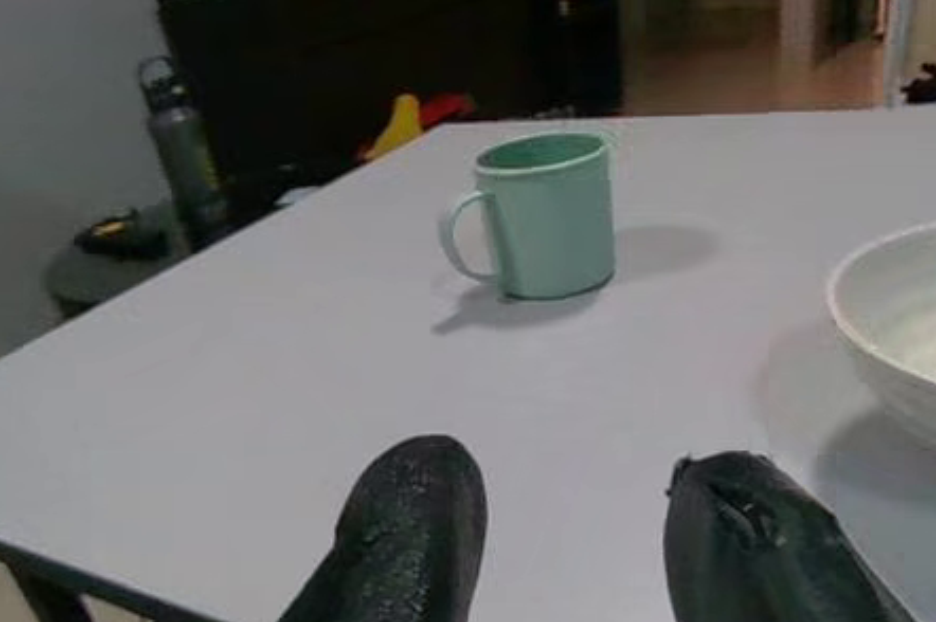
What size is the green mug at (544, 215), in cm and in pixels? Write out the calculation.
Physical size ~ 9.8 cm
Endpoints: (438, 221), (609, 212)
Size in the image = sqrt((609 - 438)**2 + (221 - 212)**2) = 171 px
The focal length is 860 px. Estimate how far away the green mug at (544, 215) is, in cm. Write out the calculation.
Distance from the camera = focal length * physical size / size in the image = 860 * 9.8 / 171 = 49.3 cm
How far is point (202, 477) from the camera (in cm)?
39.9
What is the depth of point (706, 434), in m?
0.35
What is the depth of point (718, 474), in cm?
8.8
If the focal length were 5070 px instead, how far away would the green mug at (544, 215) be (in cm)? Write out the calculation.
Distance from the camera = focal length * physical size / size in the image = 5070 * 9.8 / 171 = 290.6 cm
